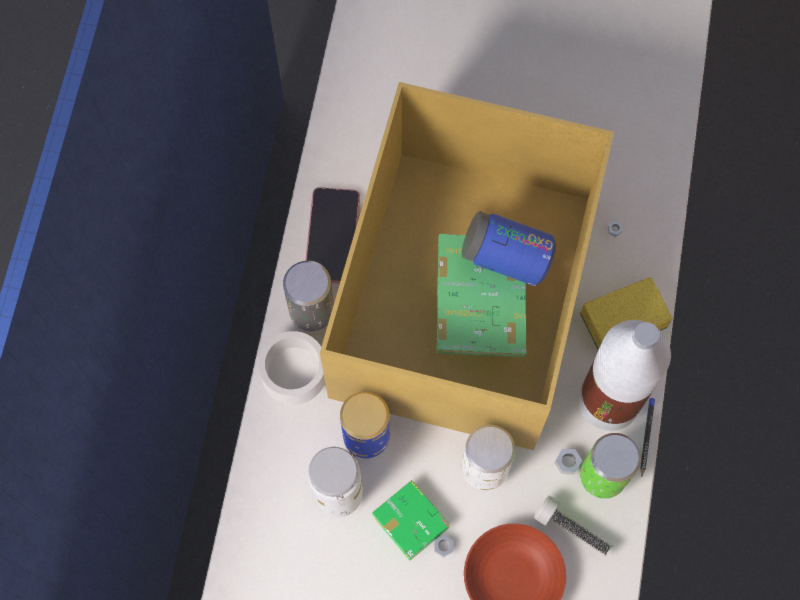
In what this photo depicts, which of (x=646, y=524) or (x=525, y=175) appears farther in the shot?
(x=525, y=175)

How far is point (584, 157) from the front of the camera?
1930 mm

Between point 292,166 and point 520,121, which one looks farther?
point 292,166

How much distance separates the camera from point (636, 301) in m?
1.963

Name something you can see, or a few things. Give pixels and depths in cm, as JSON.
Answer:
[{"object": "bowl", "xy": [514, 565], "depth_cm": 187.4}, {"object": "can", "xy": [610, 465], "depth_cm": 180.0}]

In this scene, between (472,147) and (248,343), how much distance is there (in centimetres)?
95.5

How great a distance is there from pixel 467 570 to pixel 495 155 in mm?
595

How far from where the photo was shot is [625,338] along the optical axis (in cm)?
169.5

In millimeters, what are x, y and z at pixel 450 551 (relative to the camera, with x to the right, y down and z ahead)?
(69, 342, 1870)

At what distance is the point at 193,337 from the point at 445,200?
0.631 meters

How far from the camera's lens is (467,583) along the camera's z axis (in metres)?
1.840

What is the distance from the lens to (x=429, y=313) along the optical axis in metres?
1.994

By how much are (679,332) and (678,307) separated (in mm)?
54

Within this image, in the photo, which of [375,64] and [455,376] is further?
[375,64]

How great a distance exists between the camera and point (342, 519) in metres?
1.898

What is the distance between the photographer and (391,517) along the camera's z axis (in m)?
1.871

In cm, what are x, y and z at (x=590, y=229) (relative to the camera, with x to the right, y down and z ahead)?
(25.0, -9.3, 180.4)

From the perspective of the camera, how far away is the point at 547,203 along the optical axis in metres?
2.051
